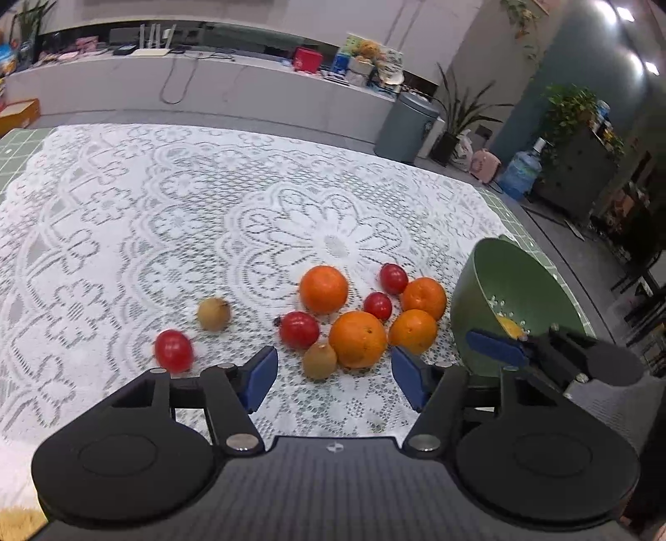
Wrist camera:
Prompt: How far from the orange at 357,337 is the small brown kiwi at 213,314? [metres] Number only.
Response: 0.112

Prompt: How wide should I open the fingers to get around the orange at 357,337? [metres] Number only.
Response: 0.044

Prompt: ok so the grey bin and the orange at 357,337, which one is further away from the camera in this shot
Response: grey bin

